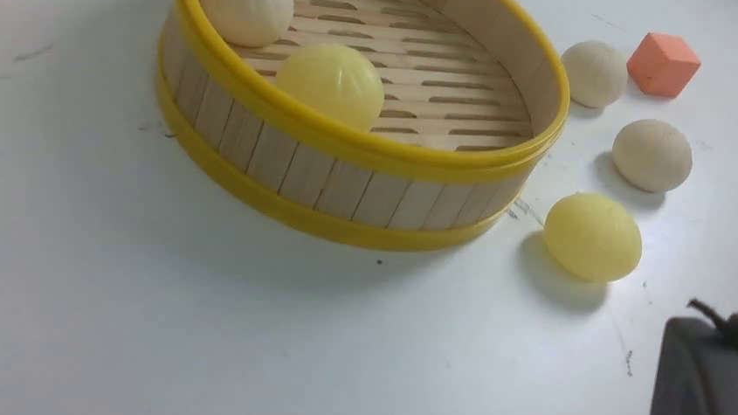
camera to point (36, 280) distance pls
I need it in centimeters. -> From the lens, point (36, 280) is about 32.2 centimeters away.
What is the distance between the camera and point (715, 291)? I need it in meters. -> Point (715, 291) lies at roughly 0.471 meters from the camera.
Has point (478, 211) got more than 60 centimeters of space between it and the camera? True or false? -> false
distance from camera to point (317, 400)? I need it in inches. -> The estimated depth of point (317, 400) from the camera is 12.9 inches.
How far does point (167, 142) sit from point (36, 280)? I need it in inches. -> The straight-line distance between point (36, 280) and point (167, 142) is 4.0 inches.
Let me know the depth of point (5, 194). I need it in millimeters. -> Seen from the camera, point (5, 194) lies at a depth of 344 millimeters.
